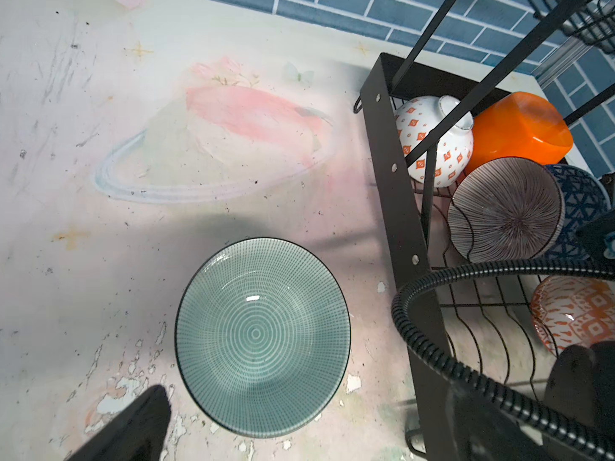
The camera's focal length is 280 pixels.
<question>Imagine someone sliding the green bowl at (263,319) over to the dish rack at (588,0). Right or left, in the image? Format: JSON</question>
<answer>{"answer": "right"}</answer>
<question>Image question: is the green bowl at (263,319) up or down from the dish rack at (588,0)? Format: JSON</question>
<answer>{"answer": "down"}</answer>
